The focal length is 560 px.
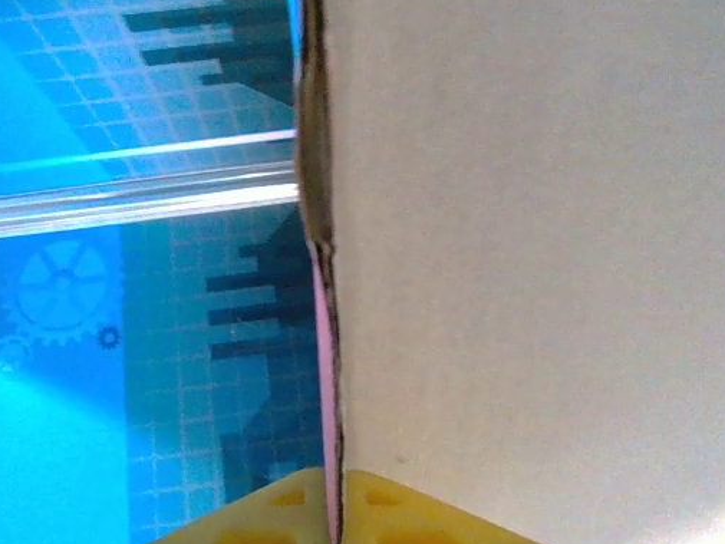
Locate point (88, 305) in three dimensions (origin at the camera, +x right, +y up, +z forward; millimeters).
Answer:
(-344, -41, 682)

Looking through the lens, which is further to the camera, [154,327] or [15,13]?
[154,327]

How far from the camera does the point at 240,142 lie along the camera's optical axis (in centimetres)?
66.1

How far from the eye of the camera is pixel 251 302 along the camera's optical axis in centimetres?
69.5

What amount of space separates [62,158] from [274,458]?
42.6 centimetres

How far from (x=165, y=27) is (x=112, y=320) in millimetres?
364

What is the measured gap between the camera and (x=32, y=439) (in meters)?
0.628

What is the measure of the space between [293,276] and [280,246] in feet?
0.145

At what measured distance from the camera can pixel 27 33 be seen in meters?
0.461

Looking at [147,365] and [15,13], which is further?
[147,365]

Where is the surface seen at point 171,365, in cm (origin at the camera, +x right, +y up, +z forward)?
(-23.2, -11.3, 66.5)

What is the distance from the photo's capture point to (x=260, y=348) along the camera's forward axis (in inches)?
26.65

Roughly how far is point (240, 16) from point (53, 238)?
0.412 meters

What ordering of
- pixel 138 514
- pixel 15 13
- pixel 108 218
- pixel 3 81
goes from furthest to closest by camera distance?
pixel 108 218
pixel 138 514
pixel 3 81
pixel 15 13

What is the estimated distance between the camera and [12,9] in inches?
17.16

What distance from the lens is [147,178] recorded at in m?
0.699

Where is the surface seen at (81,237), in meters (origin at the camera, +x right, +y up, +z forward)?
(-0.366, 0.045, 0.710)

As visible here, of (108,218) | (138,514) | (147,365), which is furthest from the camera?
(108,218)

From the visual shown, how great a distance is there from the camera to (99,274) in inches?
27.37

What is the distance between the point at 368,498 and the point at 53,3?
50.0 cm

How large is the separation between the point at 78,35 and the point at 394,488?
1.699ft

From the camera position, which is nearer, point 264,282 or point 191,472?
point 191,472

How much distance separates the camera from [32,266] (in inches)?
27.33
